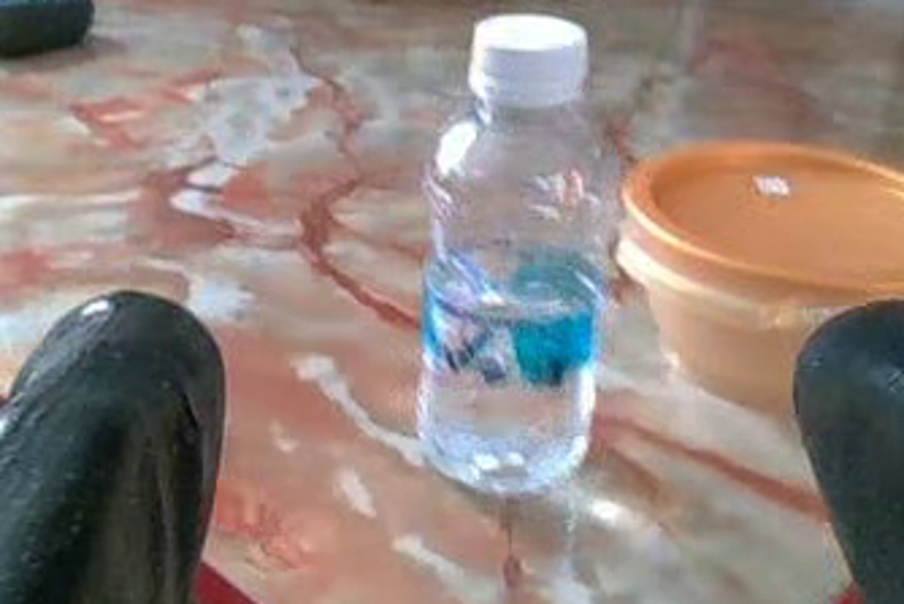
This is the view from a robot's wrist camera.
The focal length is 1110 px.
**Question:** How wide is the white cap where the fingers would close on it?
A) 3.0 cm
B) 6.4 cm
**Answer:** A

